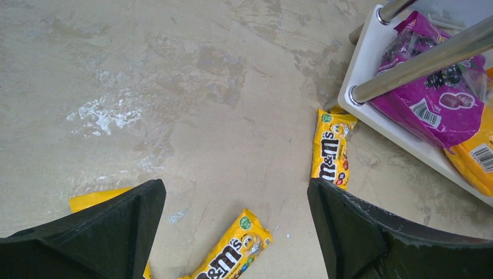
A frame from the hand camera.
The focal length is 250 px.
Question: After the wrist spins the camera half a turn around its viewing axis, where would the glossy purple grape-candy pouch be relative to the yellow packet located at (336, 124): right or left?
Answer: left

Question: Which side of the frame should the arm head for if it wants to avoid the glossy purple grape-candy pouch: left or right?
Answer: left

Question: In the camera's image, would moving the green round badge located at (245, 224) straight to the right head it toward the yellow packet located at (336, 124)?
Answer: yes

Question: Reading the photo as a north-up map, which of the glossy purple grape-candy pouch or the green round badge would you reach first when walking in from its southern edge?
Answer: the green round badge

